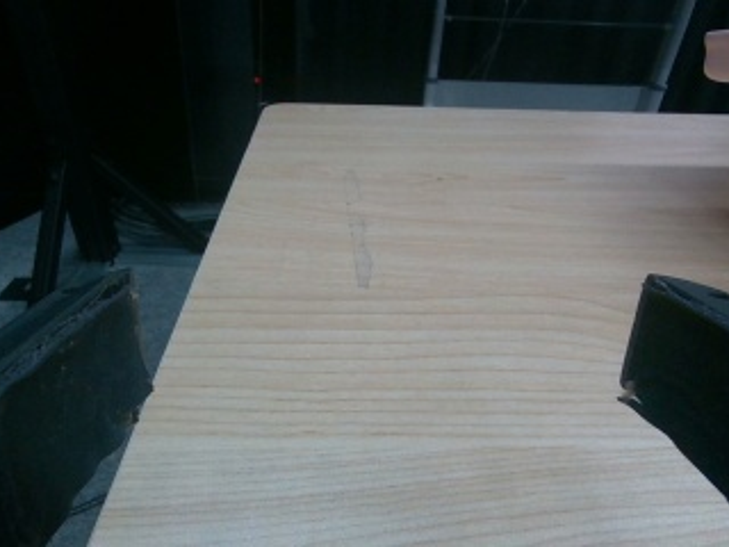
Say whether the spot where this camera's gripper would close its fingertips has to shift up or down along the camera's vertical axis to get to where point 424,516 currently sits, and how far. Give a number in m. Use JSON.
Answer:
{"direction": "down", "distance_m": 0.061}

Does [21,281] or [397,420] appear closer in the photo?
[397,420]

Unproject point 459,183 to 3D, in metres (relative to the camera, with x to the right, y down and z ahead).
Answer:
(0.064, -0.062, 0.342)

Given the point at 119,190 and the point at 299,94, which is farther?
the point at 299,94

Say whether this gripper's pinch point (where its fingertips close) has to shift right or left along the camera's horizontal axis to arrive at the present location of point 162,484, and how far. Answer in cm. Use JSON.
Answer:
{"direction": "left", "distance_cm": 6.3}

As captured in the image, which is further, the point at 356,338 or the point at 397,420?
the point at 356,338

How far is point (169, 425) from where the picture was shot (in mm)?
161

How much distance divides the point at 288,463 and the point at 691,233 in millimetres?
270

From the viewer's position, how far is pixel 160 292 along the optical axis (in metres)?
1.127

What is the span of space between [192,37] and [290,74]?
23.8cm

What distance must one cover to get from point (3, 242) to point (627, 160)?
1.423m

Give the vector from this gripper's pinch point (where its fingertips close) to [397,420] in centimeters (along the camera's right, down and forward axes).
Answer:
(0.8, 4.2, 5.5)

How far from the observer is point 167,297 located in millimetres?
1114

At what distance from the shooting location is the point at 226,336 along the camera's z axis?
19.9 centimetres

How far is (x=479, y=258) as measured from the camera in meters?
0.260

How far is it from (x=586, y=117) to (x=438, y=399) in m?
0.423

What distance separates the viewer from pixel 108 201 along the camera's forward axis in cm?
113.6

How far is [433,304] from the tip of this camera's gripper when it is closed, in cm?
11.5

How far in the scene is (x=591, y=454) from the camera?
16.2 cm

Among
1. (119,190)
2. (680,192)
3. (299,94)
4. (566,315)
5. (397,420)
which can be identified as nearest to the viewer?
(397,420)

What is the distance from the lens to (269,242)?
0.864 ft

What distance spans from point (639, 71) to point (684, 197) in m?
1.085

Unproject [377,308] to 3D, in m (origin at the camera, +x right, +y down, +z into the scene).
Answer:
(0.005, 0.016, 0.219)

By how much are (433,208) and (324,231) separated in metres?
0.073

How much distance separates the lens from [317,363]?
189 millimetres

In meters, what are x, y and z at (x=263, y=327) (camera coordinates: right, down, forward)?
(-0.043, 0.022, 0.205)

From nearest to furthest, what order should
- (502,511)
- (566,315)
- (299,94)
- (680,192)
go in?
(502,511), (566,315), (680,192), (299,94)
